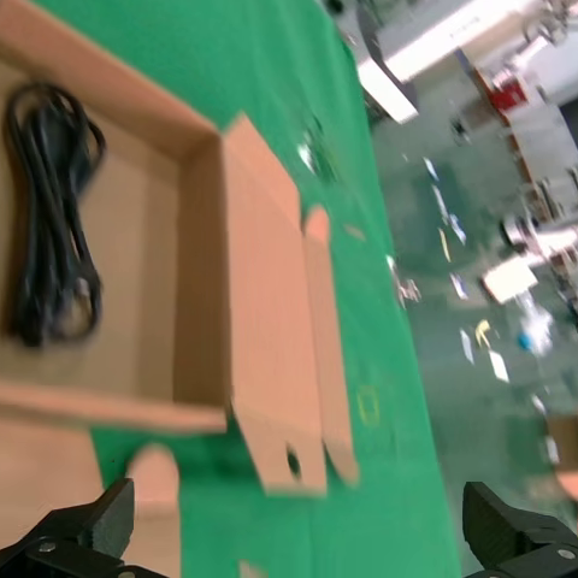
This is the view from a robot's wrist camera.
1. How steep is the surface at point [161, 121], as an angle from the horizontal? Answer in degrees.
85°
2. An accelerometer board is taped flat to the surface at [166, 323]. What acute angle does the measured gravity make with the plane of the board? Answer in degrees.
87°
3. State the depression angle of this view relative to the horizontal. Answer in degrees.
33°
